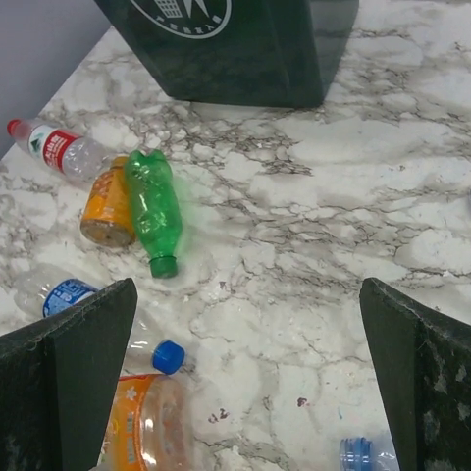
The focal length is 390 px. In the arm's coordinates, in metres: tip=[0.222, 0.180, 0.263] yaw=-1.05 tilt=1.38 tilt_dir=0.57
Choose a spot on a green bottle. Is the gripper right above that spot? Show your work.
Green bottle: pixel (154, 208)
Going straight down, the gripper lands at: (331, 383)
Gap right in the image ≈ -0.178 m
Gap up in the image ≈ 0.196 m
Image right, in the arm's axes = (cos(yaw), sin(yaw)) = (cos(-1.05), sin(-1.05)) = (0.498, -0.867)
Image up, in the arm's axes = (-sin(yaw), cos(yaw)) = (0.867, 0.498)
Move = gap right × image right + gap up × image up = -0.178 × (0.498, -0.867) + 0.196 × (0.867, 0.498) = (0.081, 0.252) m
Target = tip + move = (0.222, 0.180) + (0.081, 0.252) = (0.303, 0.432) m
Length of the move = √(0.081² + 0.252²) = 0.265 m
Lined up (within 0.02 m)? 0.265 ≥ 0.02, so no
